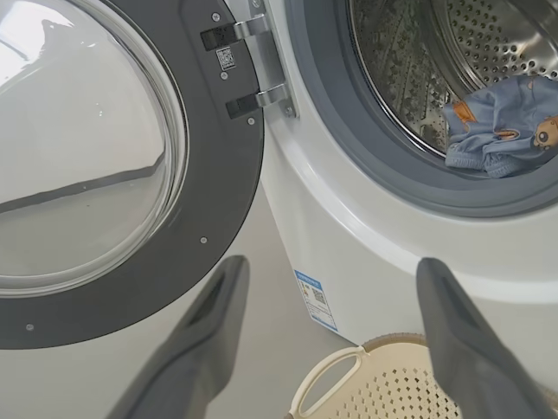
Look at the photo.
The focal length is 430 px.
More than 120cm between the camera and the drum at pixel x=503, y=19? No
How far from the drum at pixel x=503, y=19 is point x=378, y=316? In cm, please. 48.4
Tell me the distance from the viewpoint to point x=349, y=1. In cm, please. 48.0
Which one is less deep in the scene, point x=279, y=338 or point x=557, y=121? point x=557, y=121
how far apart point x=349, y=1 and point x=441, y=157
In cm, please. 20.2
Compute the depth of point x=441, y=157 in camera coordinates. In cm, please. 46.7
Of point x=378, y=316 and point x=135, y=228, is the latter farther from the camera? No
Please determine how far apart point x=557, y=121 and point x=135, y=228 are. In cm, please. 43.5
